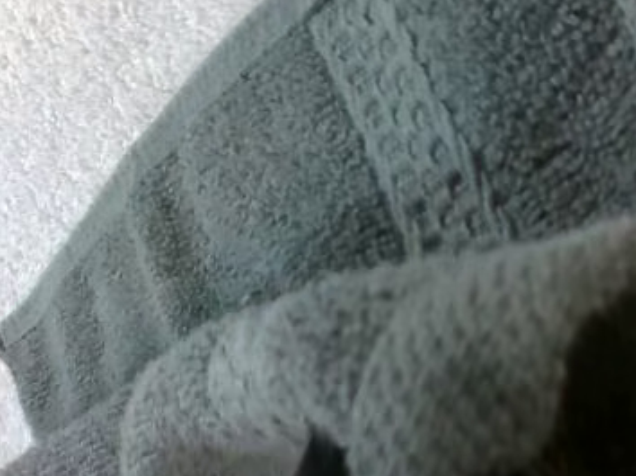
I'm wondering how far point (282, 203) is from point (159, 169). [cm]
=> Around 4.5 cm.
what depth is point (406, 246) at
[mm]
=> It's 179 mm away.
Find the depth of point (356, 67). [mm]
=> The camera is 180 mm from point (356, 67).
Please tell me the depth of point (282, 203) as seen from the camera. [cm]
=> 20.4 cm, roughly.
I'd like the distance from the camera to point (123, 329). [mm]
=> About 271 mm.
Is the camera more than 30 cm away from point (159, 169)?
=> No
